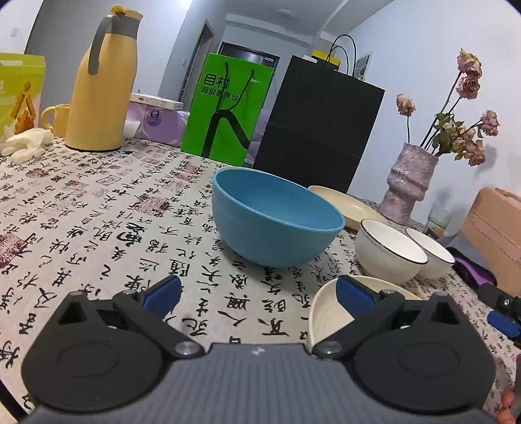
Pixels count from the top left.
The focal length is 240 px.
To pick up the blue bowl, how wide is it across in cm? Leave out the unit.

12.5

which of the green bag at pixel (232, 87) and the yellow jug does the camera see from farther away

green bag

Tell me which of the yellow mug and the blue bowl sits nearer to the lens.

blue bowl

